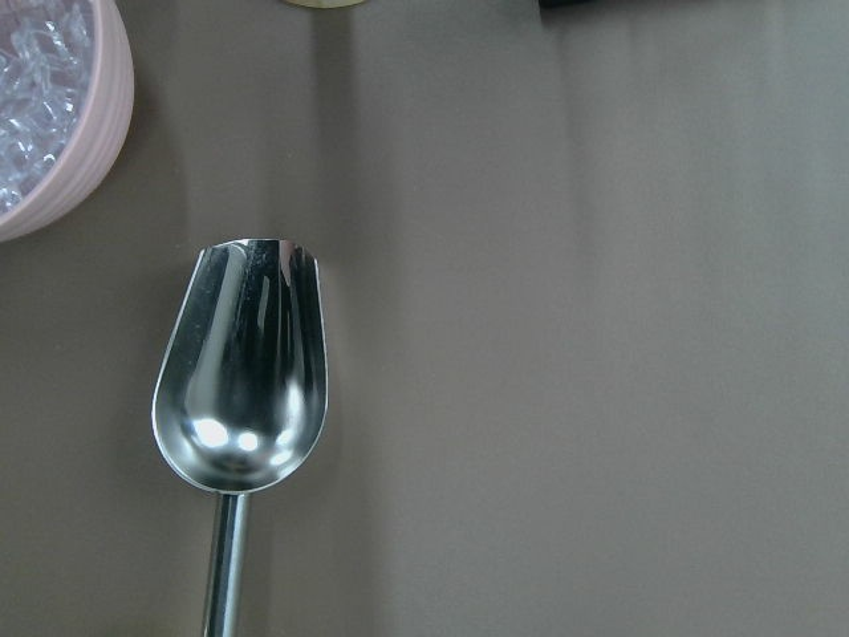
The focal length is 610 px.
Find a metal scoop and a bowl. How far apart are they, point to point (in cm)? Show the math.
Metal scoop: pixel (240, 398), depth: about 35.0 cm
Bowl: pixel (96, 138), depth: about 30.8 cm
Difference in the image plane: about 14.9 cm
Depth difference = 35.0 - 30.8 = 4.2 cm
Total distance = sqrt(difference in the image plane^2 + depth difference^2) = sqrt(14.9^2 + 4.2^2) = 15.5 cm
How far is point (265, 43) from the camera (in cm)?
38.4
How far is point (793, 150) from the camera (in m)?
0.370
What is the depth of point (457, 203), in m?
0.379
